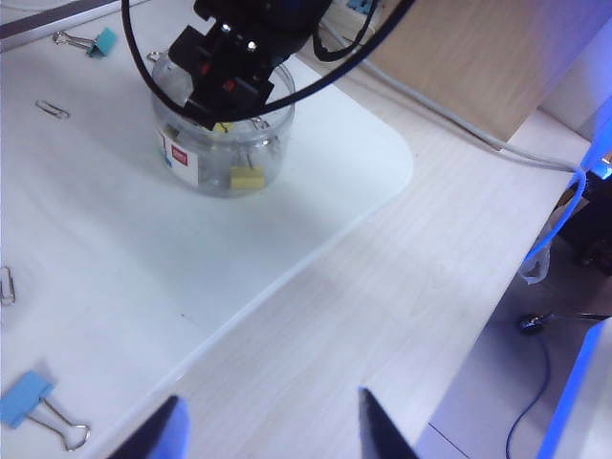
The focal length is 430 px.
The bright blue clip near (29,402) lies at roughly 229mm from the camera.
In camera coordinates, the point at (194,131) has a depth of 286mm.
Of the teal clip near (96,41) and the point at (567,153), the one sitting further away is the point at (567,153).
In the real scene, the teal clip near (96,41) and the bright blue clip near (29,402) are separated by 290mm, point to point.
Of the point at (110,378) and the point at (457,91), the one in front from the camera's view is the point at (110,378).
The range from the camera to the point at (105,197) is 307mm.
